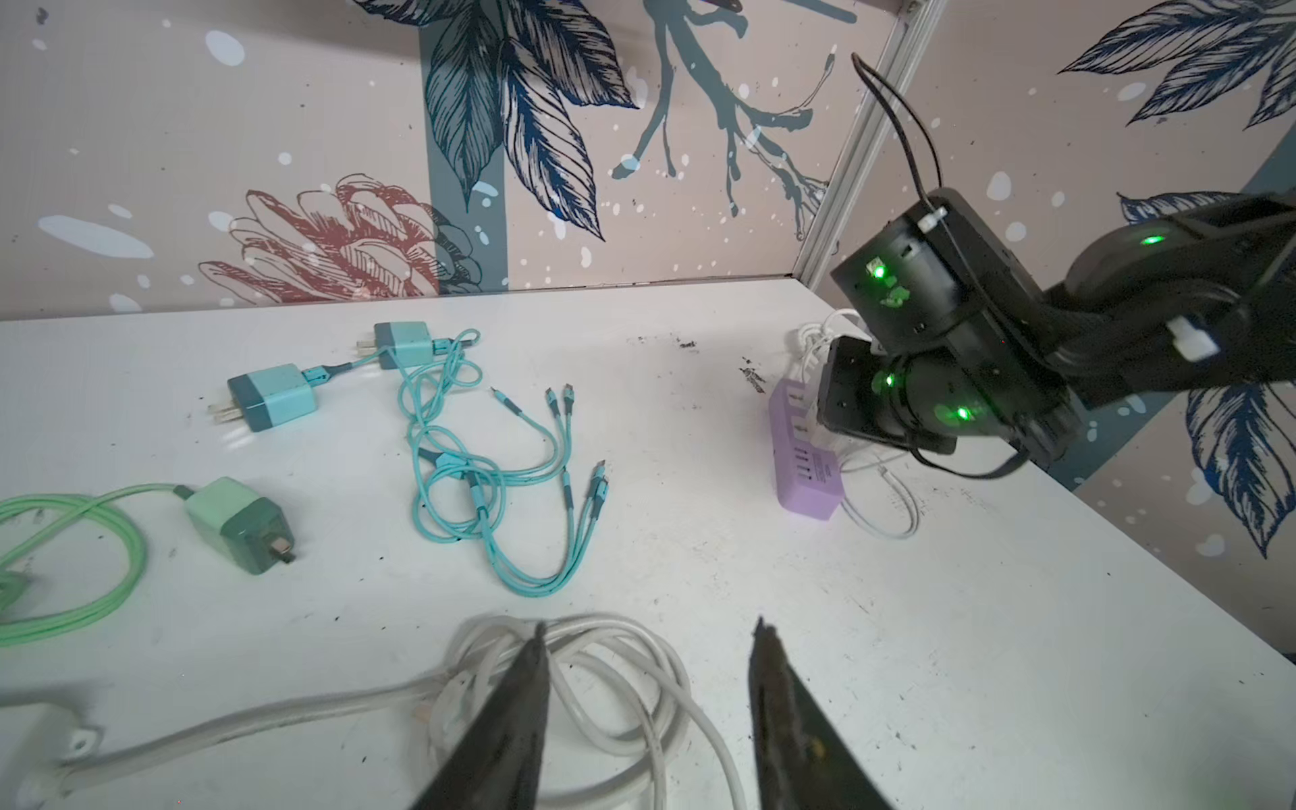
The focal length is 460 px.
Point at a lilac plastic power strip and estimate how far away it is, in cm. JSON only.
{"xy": [807, 474], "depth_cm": 40.7}
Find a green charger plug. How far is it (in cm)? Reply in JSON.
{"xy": [236, 518], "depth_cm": 25.9}
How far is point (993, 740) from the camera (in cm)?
30.5
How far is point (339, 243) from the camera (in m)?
0.500
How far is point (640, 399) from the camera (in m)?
0.483
